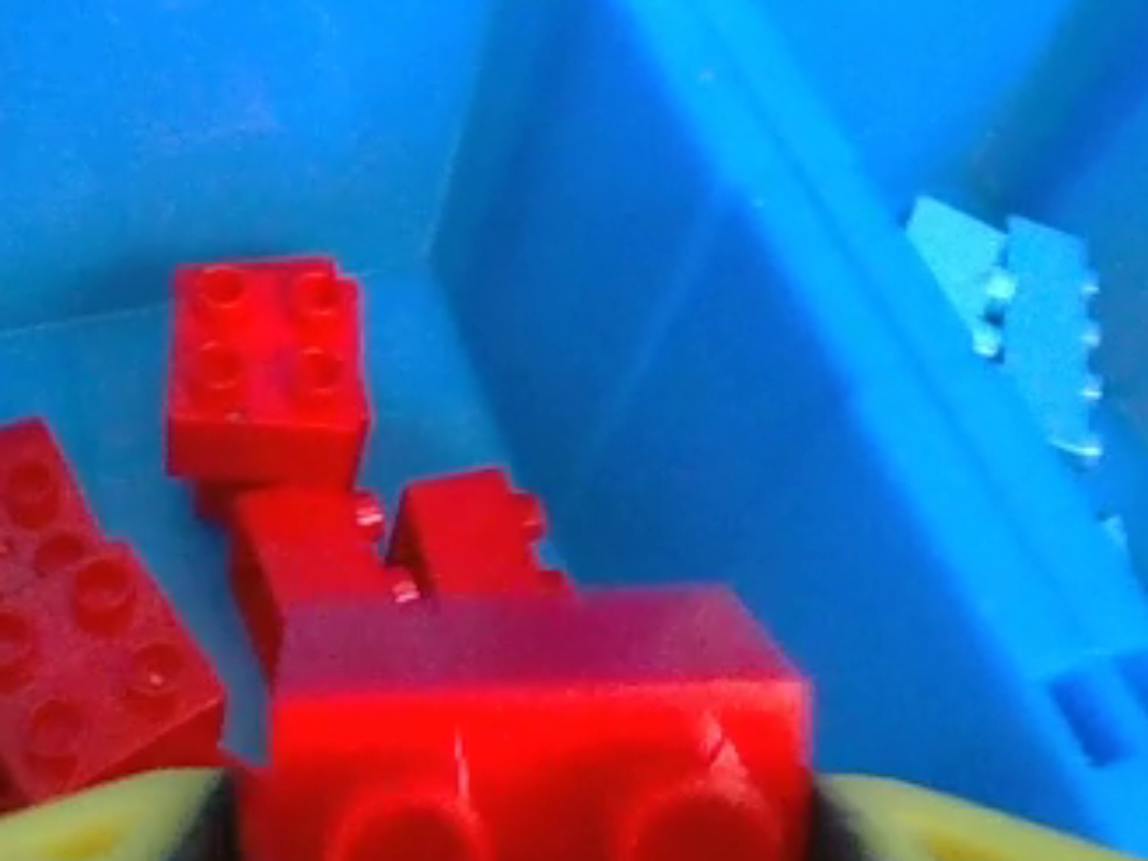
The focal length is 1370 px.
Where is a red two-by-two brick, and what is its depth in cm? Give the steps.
Pixel: (470, 530)
Edge pixels: (392, 536), (542, 529)
Size in the image = sqrt((542 - 392)^2 + (536 - 529)^2) = 150 px
Real size: about 2.7 cm
Distance from the camera = focal length * real size / size in the image = 1370 * 2.7 / 150 = 24.7 cm
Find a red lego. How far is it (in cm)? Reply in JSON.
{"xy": [540, 799], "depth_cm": 8.3}
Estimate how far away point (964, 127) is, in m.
0.346
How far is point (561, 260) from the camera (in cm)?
25.3
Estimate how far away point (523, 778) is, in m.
0.083
